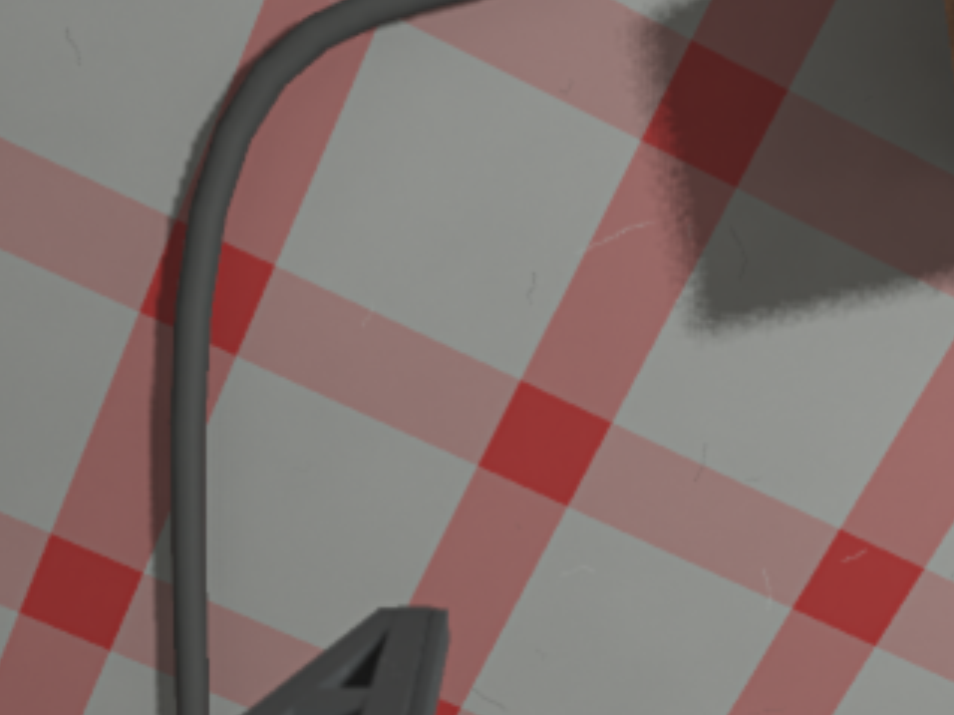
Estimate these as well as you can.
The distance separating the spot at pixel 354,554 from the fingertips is 11.5 cm.
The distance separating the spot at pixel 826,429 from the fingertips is 9.6 cm.
